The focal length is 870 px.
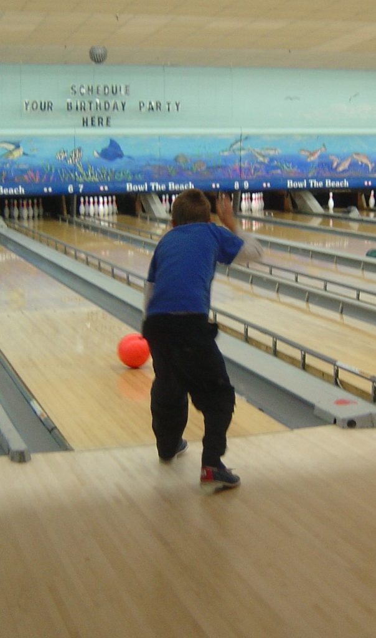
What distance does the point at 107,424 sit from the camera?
368cm

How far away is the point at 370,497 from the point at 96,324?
3.20 m

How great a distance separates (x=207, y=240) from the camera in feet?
9.22

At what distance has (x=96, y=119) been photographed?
38.2 feet

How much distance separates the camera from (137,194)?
12.9 m

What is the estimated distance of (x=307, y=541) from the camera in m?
2.43

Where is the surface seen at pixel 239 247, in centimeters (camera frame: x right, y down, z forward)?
(17, -23, 285)

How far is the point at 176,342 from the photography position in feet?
9.20

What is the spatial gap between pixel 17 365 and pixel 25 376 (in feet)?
0.72

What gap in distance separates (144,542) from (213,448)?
50 centimetres

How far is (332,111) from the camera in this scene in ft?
41.7

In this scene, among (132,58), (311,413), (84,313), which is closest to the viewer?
(311,413)

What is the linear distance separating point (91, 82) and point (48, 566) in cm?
991

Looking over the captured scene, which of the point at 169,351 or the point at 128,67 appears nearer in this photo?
the point at 169,351

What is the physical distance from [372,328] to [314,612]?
11.8ft

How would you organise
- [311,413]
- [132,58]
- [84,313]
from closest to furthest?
[311,413] → [84,313] → [132,58]

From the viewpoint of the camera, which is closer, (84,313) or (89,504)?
(89,504)

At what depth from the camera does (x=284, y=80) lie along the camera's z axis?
12273 mm

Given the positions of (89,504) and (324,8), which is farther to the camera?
(324,8)

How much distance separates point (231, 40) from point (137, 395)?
5287 mm

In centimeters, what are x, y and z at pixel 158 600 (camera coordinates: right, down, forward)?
(-7, 67, 208)

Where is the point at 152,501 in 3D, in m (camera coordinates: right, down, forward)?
(-0.11, 0.57, 2.74)

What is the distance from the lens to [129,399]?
4062 mm
